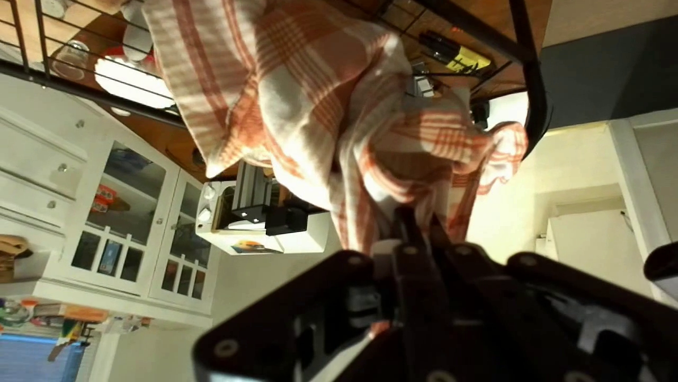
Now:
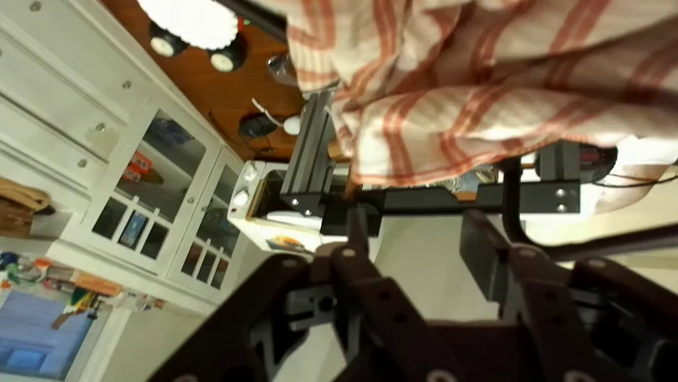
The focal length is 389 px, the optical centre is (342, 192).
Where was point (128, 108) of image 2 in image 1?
[85, 145]
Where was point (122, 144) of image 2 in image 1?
[85, 180]
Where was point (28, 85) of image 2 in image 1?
out of view
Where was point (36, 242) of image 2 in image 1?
[20, 284]
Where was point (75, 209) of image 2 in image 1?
[52, 247]
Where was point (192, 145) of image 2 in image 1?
[151, 168]
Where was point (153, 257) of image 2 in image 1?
[133, 279]
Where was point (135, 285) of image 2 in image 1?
[120, 308]
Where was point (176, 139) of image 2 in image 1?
[135, 165]
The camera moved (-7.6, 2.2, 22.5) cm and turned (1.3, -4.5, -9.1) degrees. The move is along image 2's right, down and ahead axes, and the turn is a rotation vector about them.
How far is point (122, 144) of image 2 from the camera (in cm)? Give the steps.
Same point in image 1: (85, 180)
Lens distortion: small
Corrected for the turn = (85, 180) rotated by (-1.3, 4.5, 9.1) degrees = (131, 153)
Parallax in x = 131 − 122 = 9 px, too small to triangulate
Estimated depth ≈ 184.3 cm
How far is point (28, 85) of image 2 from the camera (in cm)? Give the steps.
Same point in image 1: out of view, so can't triangulate
Estimated depth ≈ 148.9 cm
